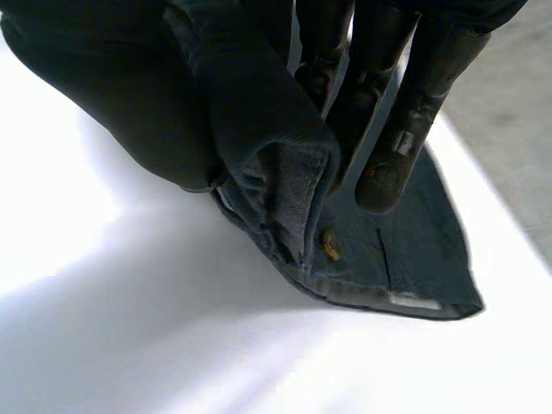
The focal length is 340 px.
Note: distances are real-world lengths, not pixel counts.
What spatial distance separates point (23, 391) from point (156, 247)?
0.099m

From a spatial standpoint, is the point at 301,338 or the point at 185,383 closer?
the point at 185,383

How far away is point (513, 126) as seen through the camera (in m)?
0.541

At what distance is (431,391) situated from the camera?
30.5 centimetres

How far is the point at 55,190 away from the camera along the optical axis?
0.695ft

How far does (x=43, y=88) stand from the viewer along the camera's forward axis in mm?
237

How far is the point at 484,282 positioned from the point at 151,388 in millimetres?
426

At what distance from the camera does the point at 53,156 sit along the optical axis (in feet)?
0.727

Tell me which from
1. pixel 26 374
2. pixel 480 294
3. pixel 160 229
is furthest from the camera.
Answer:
pixel 480 294

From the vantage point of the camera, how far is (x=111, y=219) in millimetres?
222

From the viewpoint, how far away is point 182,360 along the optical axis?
0.679ft

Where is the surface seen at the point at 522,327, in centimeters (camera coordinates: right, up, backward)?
(33.0, -16.3, -44.6)

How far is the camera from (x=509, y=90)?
53.3 centimetres

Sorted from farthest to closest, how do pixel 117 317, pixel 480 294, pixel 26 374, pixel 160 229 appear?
pixel 480 294
pixel 160 229
pixel 117 317
pixel 26 374

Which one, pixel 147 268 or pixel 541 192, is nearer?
pixel 147 268

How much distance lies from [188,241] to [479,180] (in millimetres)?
552

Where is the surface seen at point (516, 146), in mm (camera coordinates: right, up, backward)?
(394, 94, -545)

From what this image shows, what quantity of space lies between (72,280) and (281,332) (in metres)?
0.144

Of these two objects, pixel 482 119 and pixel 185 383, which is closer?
pixel 185 383

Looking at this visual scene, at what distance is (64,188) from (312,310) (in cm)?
20.0

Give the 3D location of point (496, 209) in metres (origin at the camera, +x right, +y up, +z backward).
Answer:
(0.387, -0.009, -0.584)

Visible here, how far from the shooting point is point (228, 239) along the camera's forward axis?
0.859 feet

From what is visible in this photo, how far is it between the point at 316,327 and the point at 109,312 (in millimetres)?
153
